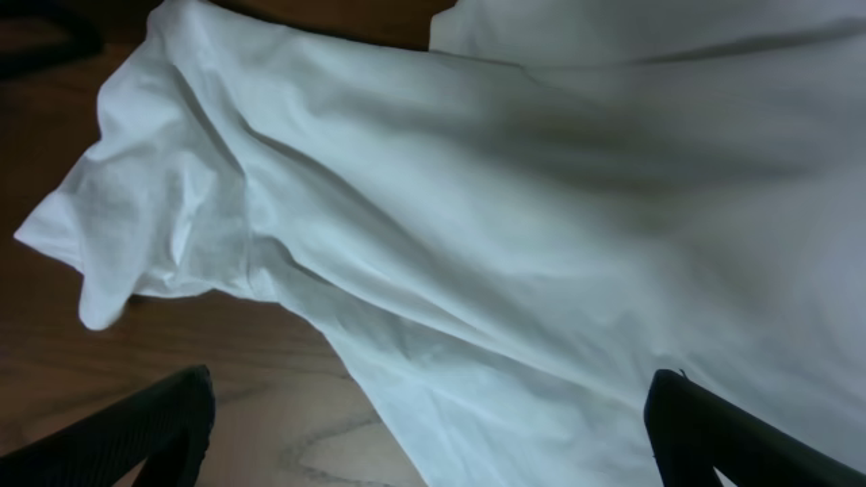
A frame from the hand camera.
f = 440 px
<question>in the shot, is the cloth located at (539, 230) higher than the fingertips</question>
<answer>yes</answer>
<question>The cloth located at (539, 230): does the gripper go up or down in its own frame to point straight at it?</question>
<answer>down</answer>
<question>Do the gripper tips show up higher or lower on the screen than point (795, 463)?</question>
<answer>higher</answer>
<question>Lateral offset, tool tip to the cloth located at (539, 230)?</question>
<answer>2.5 inches to the right</answer>
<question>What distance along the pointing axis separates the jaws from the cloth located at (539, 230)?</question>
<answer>6.6 inches</answer>
